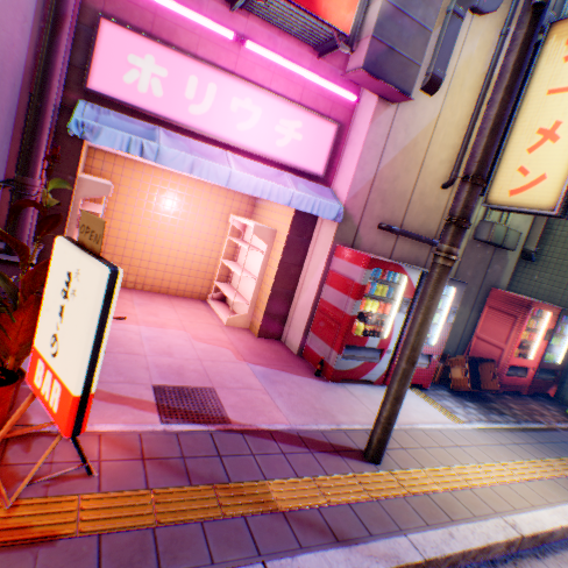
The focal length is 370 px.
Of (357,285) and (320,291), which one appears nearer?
(357,285)

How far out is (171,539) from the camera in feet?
8.50

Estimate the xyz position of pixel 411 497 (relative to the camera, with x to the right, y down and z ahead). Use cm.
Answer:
(126, 211, 385)

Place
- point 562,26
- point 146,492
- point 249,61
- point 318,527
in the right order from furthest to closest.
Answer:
point 562,26
point 249,61
point 318,527
point 146,492

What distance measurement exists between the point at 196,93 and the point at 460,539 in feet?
19.5

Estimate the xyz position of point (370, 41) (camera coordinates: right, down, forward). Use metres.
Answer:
(1.21, -3.40, 5.08)

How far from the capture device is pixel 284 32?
5.47 metres

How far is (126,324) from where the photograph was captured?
5.77 m

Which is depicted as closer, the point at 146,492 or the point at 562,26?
the point at 146,492

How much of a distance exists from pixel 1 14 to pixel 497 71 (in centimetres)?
760

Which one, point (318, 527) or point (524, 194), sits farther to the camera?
point (524, 194)

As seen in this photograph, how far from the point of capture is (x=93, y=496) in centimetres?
270

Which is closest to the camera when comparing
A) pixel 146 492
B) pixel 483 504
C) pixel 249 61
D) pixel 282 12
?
pixel 146 492

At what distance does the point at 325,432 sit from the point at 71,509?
9.06 feet

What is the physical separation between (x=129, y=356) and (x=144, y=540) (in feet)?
8.70

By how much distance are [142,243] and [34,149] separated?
3565 mm

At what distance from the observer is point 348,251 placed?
19.8 feet

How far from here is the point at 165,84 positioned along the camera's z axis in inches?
193

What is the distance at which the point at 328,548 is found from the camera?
2934 mm

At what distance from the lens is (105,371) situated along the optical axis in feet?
14.1

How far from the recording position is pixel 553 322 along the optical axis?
8300mm

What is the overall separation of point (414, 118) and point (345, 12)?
6.96 feet

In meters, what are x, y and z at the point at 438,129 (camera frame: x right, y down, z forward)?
(2.75, -2.77, 6.62)
